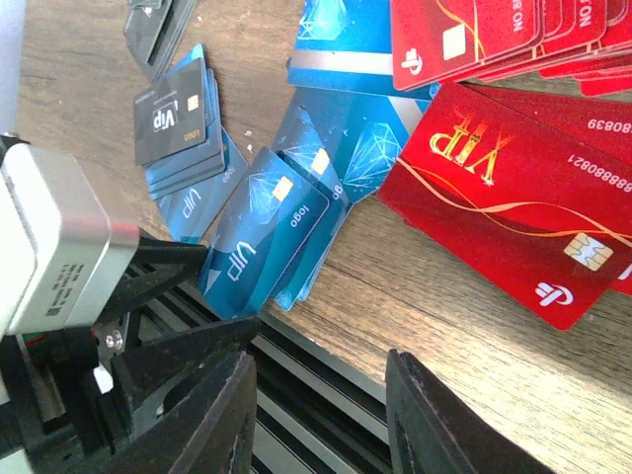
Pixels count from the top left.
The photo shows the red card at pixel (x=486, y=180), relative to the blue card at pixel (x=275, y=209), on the right.
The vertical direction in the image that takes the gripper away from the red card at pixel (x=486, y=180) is down.
